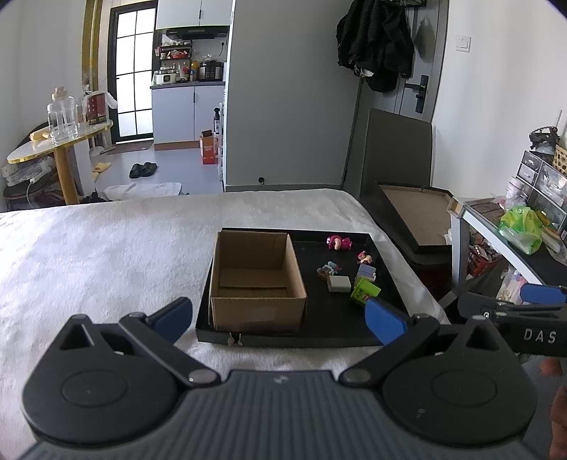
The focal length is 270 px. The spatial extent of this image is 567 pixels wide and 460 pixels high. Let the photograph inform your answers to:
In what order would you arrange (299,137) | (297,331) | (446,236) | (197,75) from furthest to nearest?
(197,75)
(299,137)
(446,236)
(297,331)

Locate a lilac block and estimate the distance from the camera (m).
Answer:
(367,271), 0.543 m

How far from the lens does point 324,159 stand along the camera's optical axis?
72.55 inches

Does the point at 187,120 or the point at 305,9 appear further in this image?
the point at 187,120

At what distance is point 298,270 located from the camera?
447 mm

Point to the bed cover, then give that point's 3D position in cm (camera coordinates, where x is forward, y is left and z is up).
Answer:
(106,255), at (56.6, 44.0, -5.0)

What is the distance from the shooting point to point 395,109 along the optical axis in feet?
4.12

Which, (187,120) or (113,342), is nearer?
(113,342)

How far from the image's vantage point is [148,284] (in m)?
0.50

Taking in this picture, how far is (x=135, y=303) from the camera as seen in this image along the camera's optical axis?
452 mm

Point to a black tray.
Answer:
(319,336)

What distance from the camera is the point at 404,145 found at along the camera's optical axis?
0.98 m

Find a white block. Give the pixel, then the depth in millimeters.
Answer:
(339, 283), 533 millimeters

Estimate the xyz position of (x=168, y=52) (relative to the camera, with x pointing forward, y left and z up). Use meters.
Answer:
(2.252, 1.255, 2.068)

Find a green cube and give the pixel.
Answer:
[365, 291]

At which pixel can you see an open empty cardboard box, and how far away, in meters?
(257, 280), 0.534 meters

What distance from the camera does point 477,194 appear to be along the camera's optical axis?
32.18 inches

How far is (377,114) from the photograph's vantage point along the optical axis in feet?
3.00

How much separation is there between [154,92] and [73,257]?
7.798 feet

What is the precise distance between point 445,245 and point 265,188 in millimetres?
1368

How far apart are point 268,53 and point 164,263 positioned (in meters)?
1.42

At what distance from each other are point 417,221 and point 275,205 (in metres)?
0.48

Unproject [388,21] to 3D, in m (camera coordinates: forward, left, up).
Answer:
(0.906, -0.545, 1.074)
